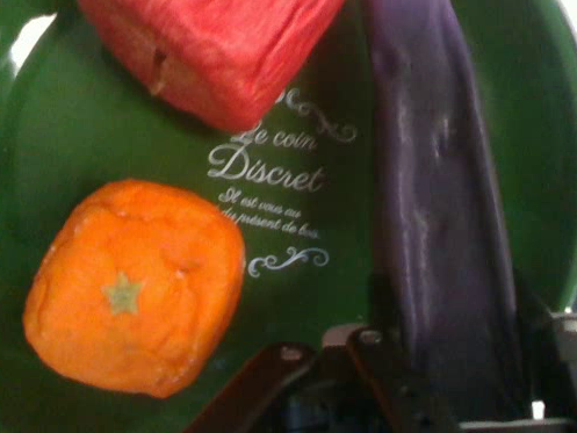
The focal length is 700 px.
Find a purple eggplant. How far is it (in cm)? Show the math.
Location: (434, 170)
Edge pixels: (377, 172), (490, 159)
Apparent size = √((490 - 377)² + (172 - 159)²) = 114 px
True size ≈ 2.8 cm
Depth = focal length × true size / apparent size = 700 × 2.8 / 114 = 17.2 cm
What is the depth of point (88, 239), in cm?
18.3
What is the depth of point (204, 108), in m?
0.212
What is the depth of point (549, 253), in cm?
24.4
